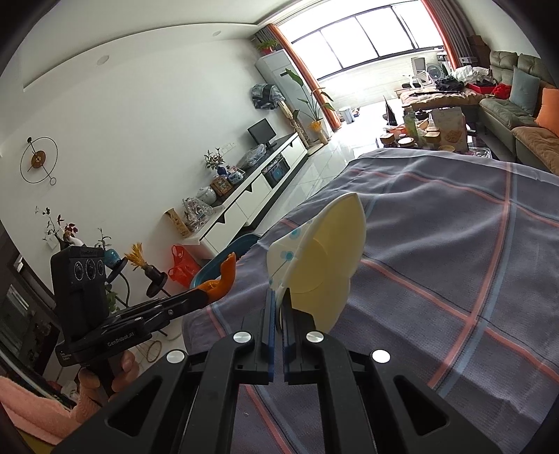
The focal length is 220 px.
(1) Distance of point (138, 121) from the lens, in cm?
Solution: 140.9 centimeters
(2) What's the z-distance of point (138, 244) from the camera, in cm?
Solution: 135.9 centimeters
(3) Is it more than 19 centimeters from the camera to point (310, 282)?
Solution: nope
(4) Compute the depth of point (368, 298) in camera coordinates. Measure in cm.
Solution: 15.8 centimeters
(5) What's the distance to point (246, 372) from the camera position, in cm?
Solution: 6.6 centimeters
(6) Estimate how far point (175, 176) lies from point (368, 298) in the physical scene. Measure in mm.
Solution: 1929 millimeters
